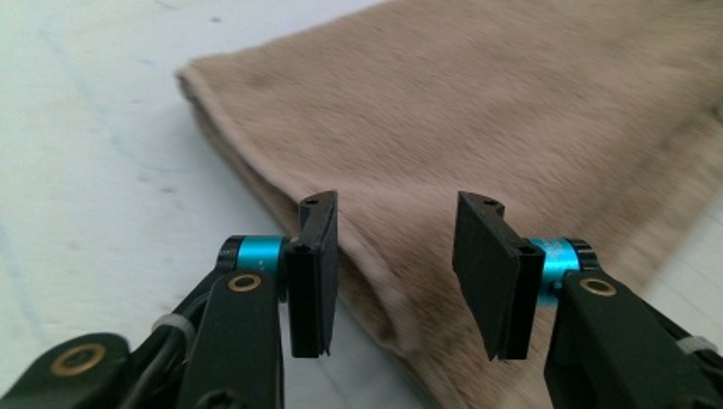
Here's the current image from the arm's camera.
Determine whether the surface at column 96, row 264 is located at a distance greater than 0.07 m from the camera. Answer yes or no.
Yes
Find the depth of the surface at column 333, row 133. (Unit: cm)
17.9
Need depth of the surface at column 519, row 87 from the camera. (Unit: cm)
20.9
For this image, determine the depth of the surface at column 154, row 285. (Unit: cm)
14.0
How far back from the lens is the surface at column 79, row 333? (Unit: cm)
12.7
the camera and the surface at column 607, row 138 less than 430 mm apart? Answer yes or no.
Yes
